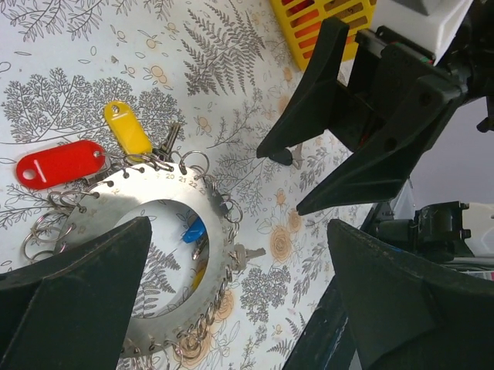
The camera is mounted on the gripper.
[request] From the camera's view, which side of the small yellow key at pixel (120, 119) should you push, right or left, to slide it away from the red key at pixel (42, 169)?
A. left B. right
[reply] A.
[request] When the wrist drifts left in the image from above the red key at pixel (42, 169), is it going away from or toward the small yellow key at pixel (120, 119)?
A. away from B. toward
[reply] A.
